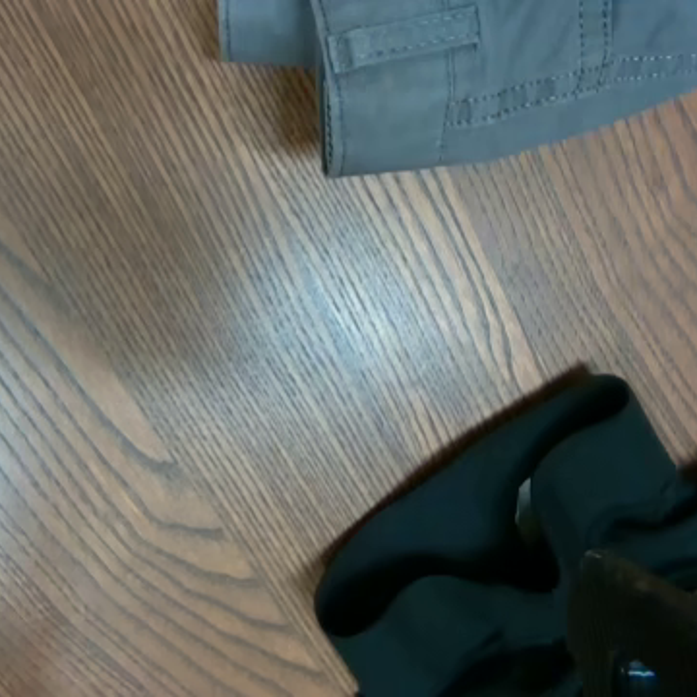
How far must the end effector move forward until its tips are level with the grey garment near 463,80 in centimeters? Leave out the unit.
13.6
What's the horizontal offset of the grey garment from the tool tip in this view in centimeters?
right 5.7
What forward advance puts the fingertips level with the cloth near 442,589 in centimeters? Leave out the unit.
13.5
